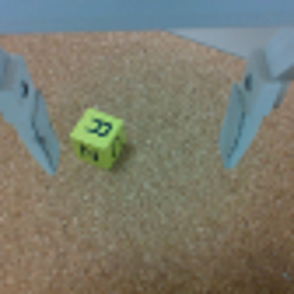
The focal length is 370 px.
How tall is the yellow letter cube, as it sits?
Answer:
It's 35 mm tall.
